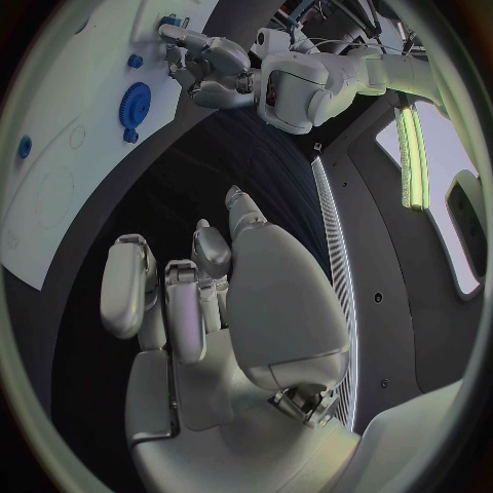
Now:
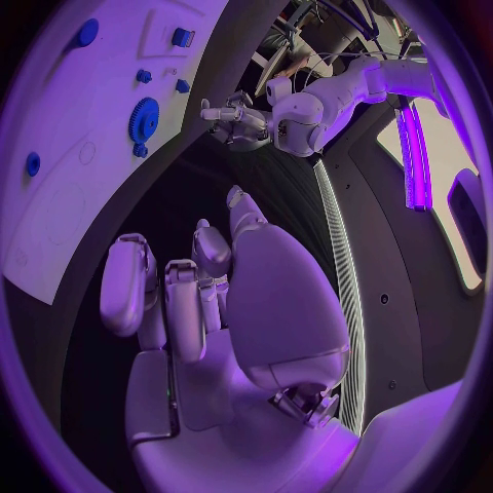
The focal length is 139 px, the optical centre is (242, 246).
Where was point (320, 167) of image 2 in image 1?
[318, 165]
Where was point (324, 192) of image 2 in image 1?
[320, 189]
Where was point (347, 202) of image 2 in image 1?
[344, 200]
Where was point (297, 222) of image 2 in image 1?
[292, 217]
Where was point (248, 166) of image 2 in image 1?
[244, 159]
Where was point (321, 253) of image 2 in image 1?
[316, 248]
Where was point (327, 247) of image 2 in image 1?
[322, 243]
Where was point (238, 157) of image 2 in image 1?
[235, 149]
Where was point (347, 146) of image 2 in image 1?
[346, 144]
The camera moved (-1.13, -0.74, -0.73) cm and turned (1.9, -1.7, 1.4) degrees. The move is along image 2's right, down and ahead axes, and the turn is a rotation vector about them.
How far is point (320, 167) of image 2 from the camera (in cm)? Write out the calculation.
Same point in image 1: (318, 165)
Lens distortion: too large to triangulate
Depth: about 237.0 cm
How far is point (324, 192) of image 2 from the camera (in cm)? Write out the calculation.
Same point in image 1: (320, 189)
Lens distortion: too large to triangulate
Depth: about 212.7 cm
